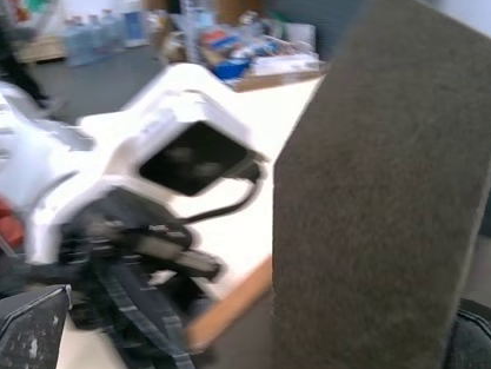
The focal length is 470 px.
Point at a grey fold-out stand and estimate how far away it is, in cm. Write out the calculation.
Pixel: (385, 167)
Edges: (274, 245), (460, 292)
Size in the image = sqrt((460 - 274)^2 + (292 - 245)^2) = 192 px
Actual size: about 3.4 cm
Distance = focal length * actual size / size in the image = 470 * 3.4 / 192 = 8.3 cm
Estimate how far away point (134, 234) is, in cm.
19.5
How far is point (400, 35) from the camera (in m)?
0.09
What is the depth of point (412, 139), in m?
0.08
